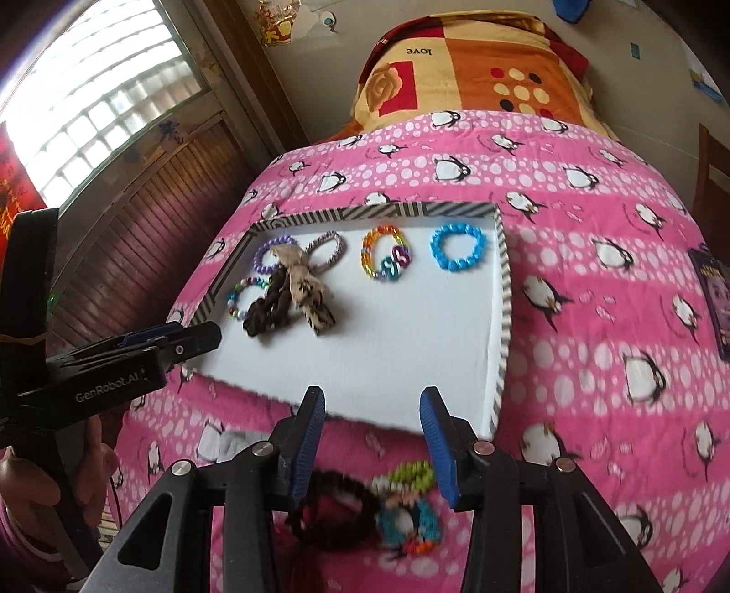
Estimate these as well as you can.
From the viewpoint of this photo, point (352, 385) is 23.0 cm away.
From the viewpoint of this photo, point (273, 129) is 64.7 cm away.
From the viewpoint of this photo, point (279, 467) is 7.2 cm away.
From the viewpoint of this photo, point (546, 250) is 24.3 cm away.
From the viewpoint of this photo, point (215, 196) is 57.0 cm away.
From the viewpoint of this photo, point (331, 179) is 42.6 cm away.
